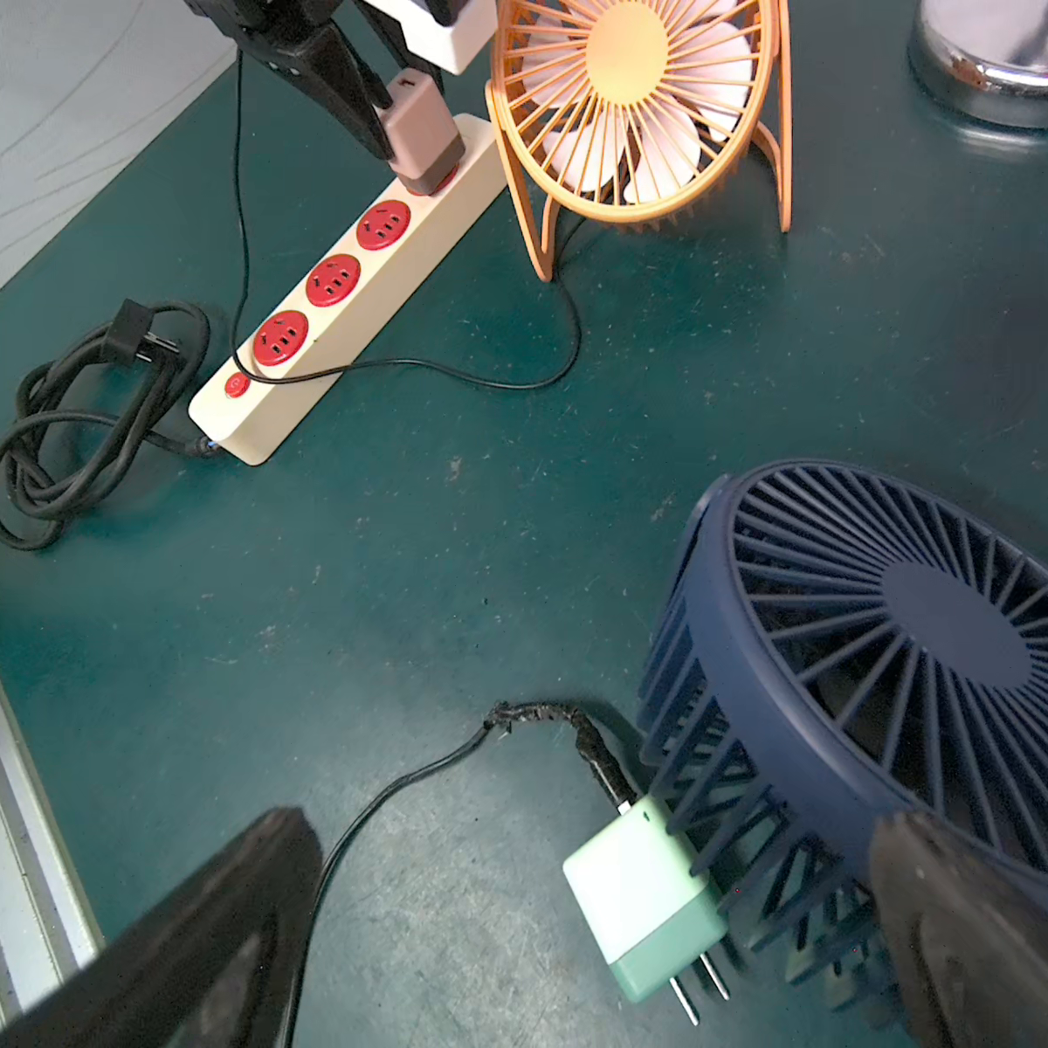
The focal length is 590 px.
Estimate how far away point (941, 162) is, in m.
0.322
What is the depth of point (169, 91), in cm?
56.7
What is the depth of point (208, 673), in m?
0.311
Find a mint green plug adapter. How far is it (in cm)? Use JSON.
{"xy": [643, 897], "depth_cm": 19.8}
